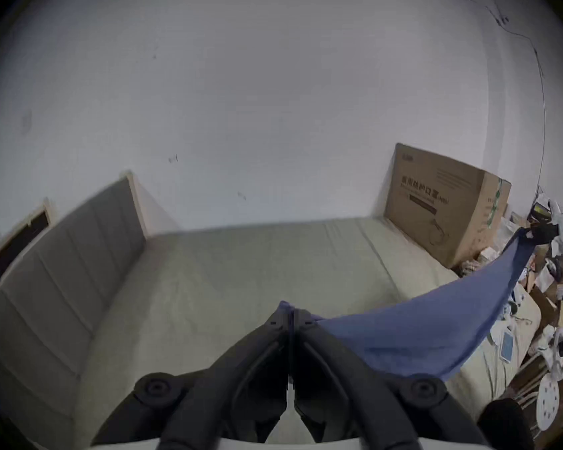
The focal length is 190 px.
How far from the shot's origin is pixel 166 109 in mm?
682

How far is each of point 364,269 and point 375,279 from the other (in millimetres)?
67

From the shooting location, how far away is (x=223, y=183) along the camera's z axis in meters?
0.91

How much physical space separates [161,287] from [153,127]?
73.2cm

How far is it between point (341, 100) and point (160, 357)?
1256 mm

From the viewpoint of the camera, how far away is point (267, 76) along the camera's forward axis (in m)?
0.70

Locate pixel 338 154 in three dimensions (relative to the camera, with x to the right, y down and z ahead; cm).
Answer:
(29.7, -37.7, 93.2)

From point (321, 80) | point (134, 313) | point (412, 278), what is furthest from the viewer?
point (321, 80)

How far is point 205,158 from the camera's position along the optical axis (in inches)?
32.86

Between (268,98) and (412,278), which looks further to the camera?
(268,98)

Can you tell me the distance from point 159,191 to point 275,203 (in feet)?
2.06

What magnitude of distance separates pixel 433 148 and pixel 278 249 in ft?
4.18

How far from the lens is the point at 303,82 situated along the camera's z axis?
28.86 inches

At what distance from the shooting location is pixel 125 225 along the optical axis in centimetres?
70.4

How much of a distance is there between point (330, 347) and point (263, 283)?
0.61 metres

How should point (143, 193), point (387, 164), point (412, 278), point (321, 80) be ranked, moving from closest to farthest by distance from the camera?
point (412, 278)
point (321, 80)
point (143, 193)
point (387, 164)

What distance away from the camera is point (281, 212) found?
1.04 m

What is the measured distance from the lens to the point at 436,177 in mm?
715

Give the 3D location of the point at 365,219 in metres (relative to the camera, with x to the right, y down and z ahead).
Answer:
(0.526, -0.040, 1.112)

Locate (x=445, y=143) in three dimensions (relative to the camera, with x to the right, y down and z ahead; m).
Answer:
(1.210, -0.626, 0.969)

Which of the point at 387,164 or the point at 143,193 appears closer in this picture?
the point at 143,193

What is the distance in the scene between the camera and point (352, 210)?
110.8cm
